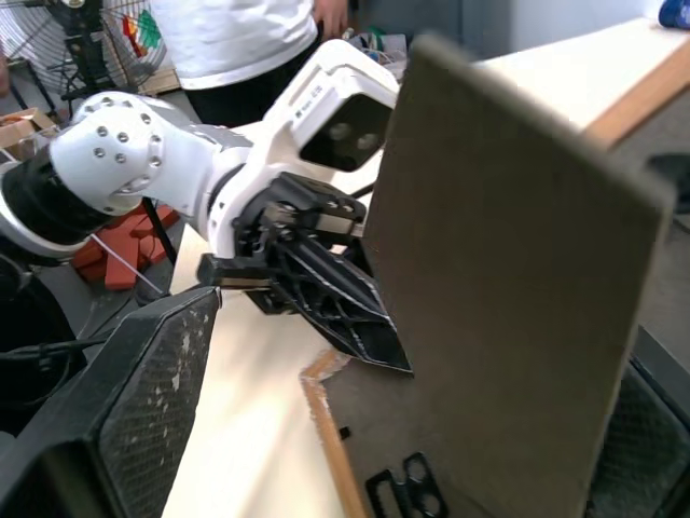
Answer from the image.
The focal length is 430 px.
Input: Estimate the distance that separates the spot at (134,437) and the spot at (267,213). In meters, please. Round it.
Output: 0.12 meters.
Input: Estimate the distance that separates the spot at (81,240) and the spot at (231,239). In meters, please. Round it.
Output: 0.14 meters.
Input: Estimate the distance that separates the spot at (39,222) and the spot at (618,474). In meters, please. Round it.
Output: 0.29 meters.
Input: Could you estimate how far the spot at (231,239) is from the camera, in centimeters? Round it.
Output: 19 centimeters.
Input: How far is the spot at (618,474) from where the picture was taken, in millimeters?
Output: 67 millimeters.
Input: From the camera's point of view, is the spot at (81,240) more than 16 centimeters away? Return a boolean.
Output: True
